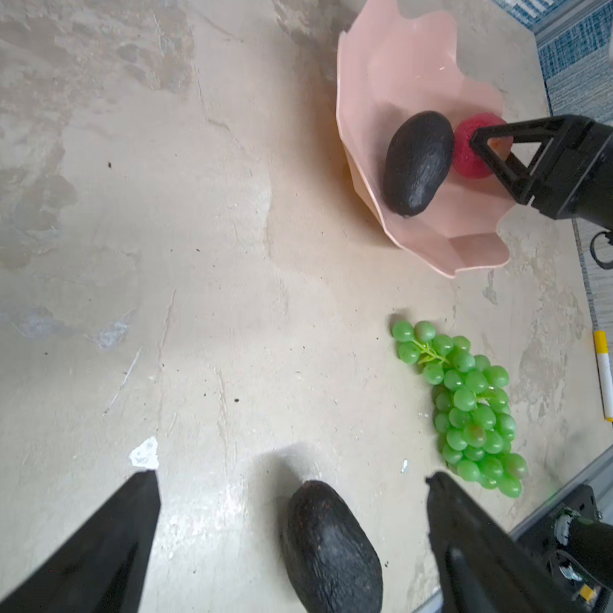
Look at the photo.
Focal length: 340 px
Camera view: the pale pink scalloped fruit bowl near (398, 58) left or right of the gripper?
right
Would the jaws have to travel up or down in the wrist-cam image to be aimed directly at the pale pink scalloped fruit bowl near (398, 58)?
up
I need to line up with the small red apple near (467, 160). How far sideways? Roughly is fine. Write numbers in words.
seventeen centimetres to the right
How far is the green grapes near (468, 408) displaced sideways from the gripper fingers? Roughly is fine. Write numbers in words.
fifteen centimetres to the right
How much more must the gripper move forward for its fingers to be level with the pale pink scalloped fruit bowl near (398, 58)? Roughly is fine. Write numbers in words.
thirty-four centimetres
